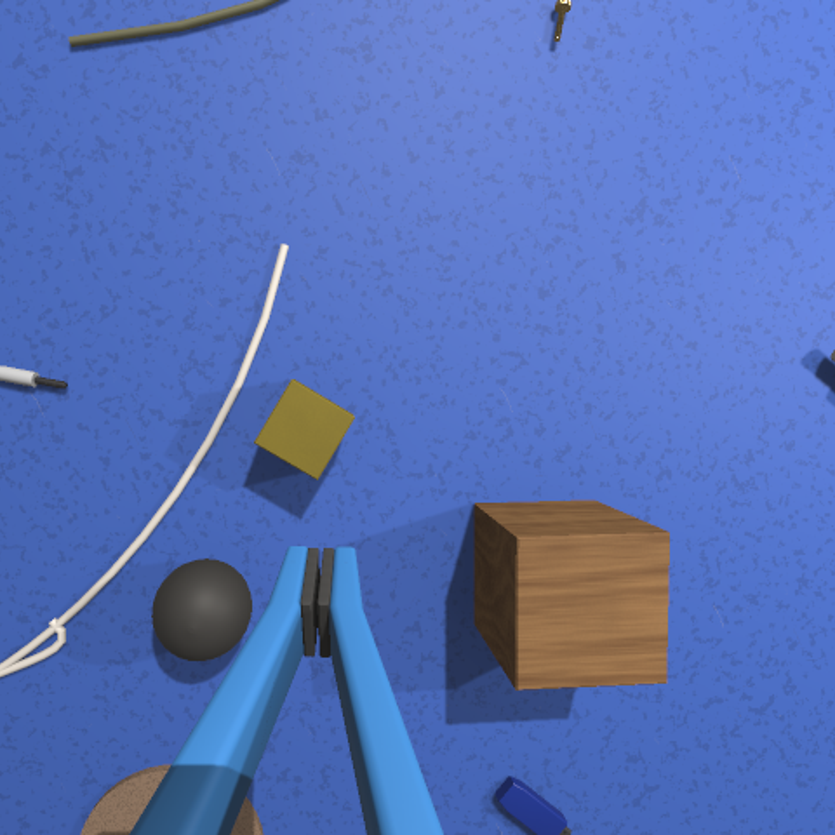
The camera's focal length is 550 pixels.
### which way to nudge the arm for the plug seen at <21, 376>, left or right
Left.

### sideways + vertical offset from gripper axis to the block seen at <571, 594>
Right by 0.090 m, then down by 0.067 m.

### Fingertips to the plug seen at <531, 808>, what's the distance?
0.232 m.

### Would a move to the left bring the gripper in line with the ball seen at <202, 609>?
Yes.

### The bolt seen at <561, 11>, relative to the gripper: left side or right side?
Right.

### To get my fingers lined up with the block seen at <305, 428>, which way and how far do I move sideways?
Left by 0.016 m.

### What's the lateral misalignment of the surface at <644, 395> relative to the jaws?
Right by 0.146 m.

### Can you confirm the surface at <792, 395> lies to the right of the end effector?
Yes.

